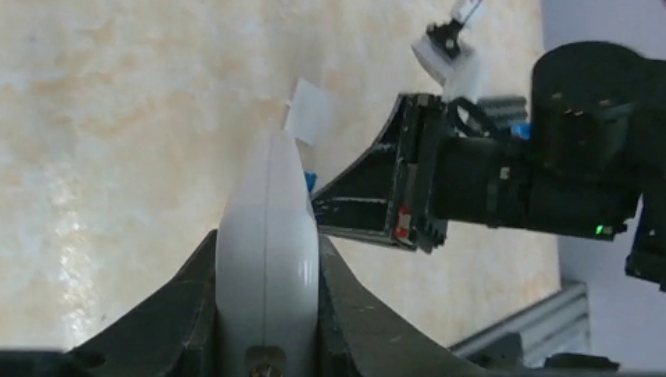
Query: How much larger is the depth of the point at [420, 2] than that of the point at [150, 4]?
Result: 233 mm.
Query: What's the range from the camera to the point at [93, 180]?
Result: 362 mm.
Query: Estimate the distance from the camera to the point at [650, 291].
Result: 859 mm.
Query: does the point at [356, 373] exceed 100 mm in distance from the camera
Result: No.
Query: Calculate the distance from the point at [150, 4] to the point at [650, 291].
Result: 765 mm.
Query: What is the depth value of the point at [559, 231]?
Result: 380 mm.
